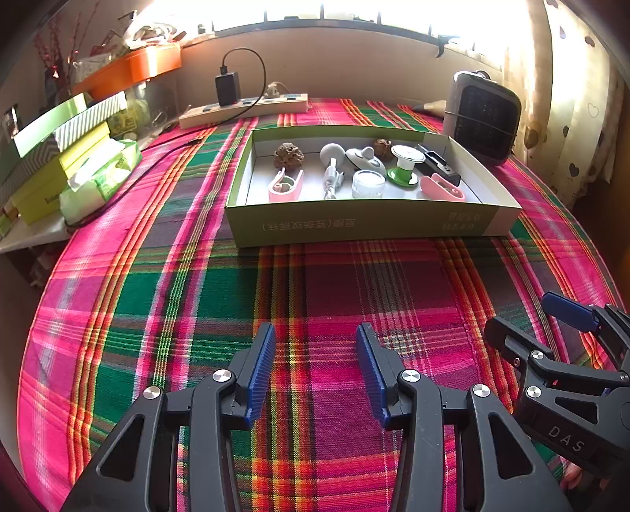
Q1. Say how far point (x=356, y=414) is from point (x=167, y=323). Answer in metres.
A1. approx. 0.121 meters

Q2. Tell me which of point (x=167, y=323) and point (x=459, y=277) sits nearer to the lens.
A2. point (x=167, y=323)

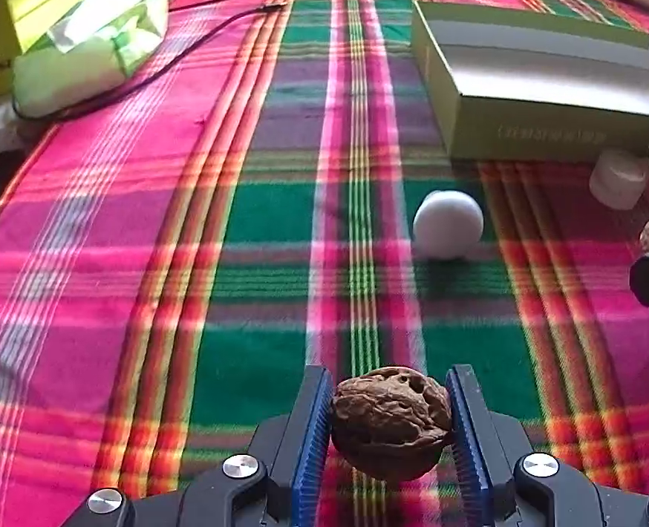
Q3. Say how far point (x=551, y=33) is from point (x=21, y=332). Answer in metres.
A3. approx. 0.375 meters

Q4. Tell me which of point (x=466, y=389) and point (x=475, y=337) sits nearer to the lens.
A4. point (x=466, y=389)

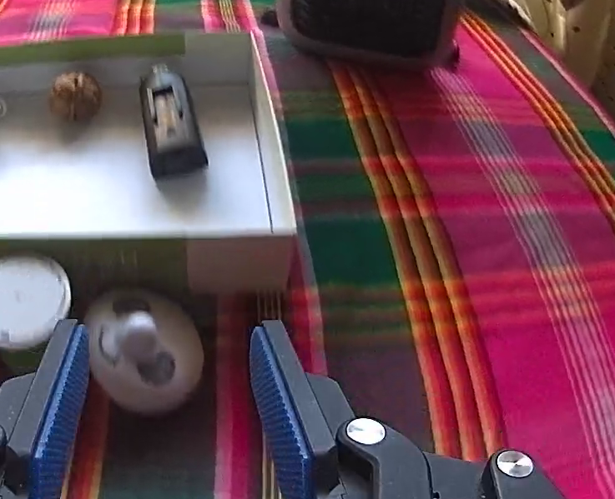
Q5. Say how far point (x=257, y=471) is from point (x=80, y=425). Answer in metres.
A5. approx. 0.061 meters

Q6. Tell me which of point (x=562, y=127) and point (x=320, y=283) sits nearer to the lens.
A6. point (x=320, y=283)

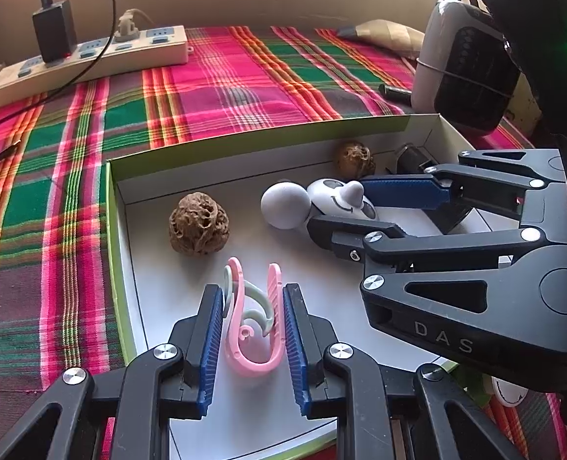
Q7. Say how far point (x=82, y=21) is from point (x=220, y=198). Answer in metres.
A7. approx. 0.437 meters

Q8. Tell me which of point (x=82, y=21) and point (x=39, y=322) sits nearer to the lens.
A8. point (x=39, y=322)

